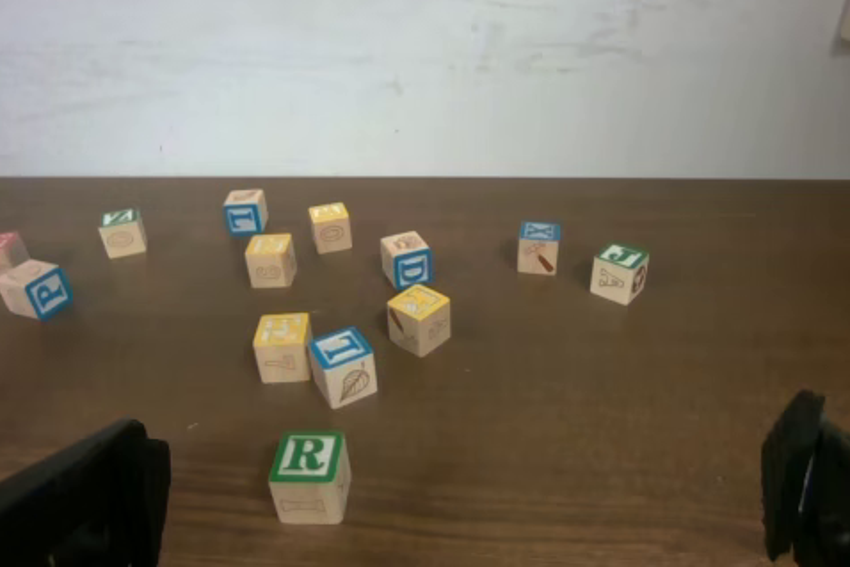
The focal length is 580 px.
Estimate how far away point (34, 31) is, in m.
0.580
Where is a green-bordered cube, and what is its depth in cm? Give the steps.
Location: (310, 477)
Edge pixels: (310, 432), (310, 523)
Apparent size = 523 - 432 = 91 px
Physical size ~ 4.1 cm
Distance = focal length * physical size / apparent size = 580 * 4.1 / 91 = 26.1 cm
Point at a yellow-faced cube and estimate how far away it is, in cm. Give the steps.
Location: (416, 308)
Edge pixels: (419, 285), (419, 354)
Apparent size = 354 - 285 = 69 px
Physical size ~ 4.5 cm
Distance = focal length * physical size / apparent size = 580 * 4.5 / 69 = 37.8 cm
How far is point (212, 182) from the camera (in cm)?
63.7
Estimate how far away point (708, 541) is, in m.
0.260
